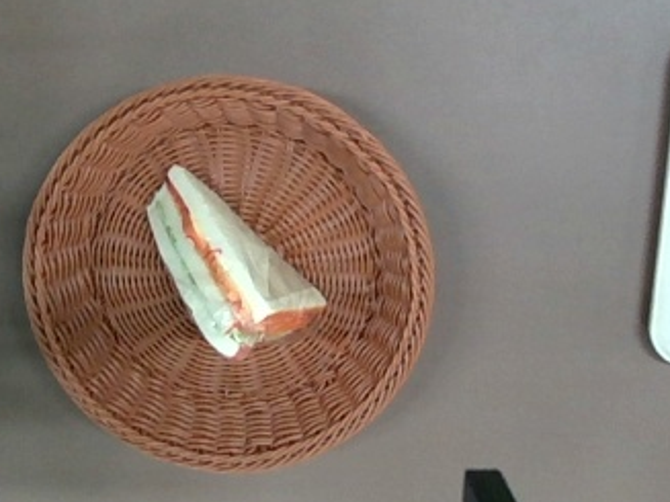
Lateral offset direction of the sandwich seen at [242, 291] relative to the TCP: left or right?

I'm going with left.

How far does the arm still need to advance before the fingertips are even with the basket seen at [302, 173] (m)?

Still 0.440 meters.

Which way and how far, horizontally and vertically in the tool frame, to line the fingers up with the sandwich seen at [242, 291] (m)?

Shift 0.044 meters to the left and 0.053 meters down.

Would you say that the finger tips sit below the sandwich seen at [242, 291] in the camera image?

Yep.

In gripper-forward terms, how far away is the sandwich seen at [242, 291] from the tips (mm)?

Still 341 millimeters.

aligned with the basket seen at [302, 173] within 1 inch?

Yep

